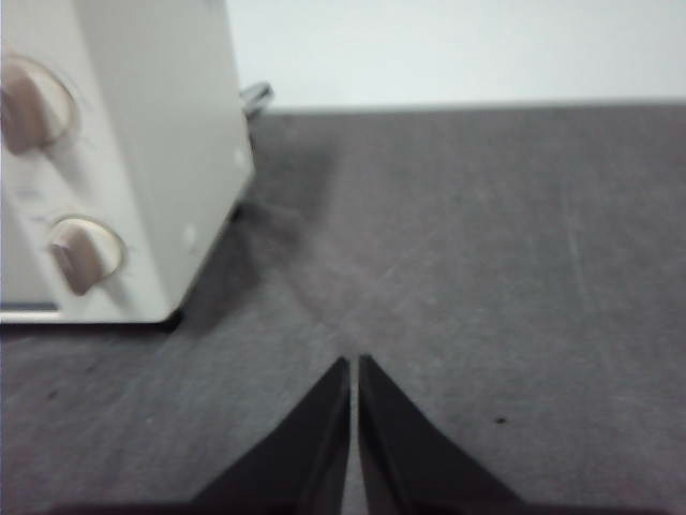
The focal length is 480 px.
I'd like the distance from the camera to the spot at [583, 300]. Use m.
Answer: Its depth is about 0.318 m.
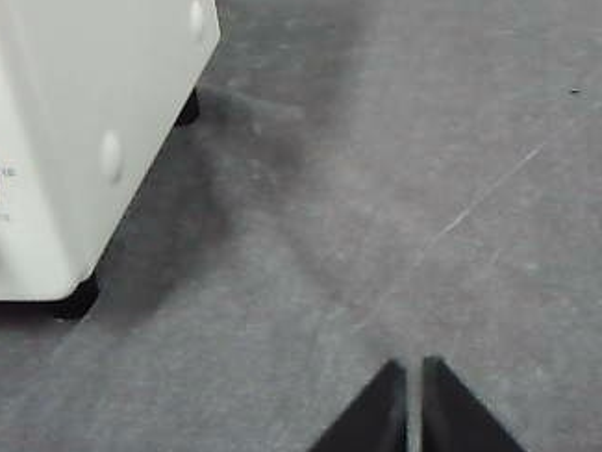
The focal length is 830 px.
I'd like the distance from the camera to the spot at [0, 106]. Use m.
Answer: Its depth is about 0.244 m.
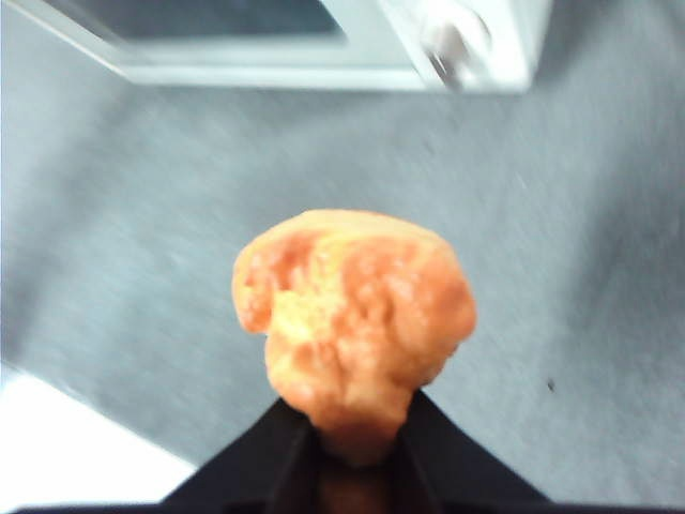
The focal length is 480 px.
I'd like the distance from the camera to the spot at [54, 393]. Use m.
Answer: Its depth is about 0.439 m.
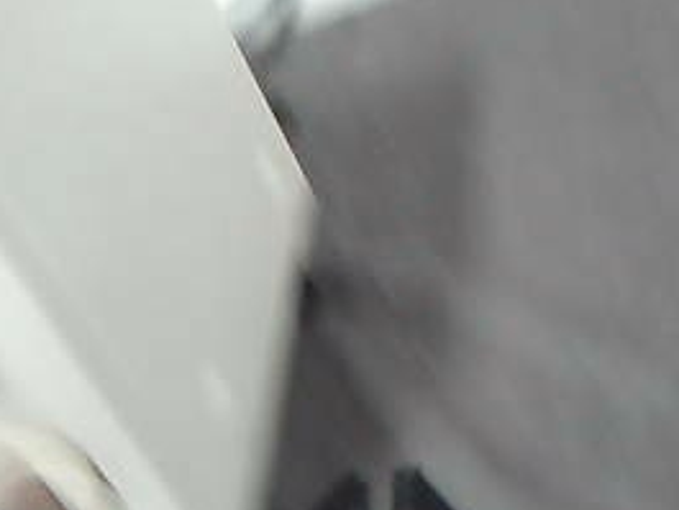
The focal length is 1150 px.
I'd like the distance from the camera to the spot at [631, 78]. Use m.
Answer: Its depth is about 0.506 m.
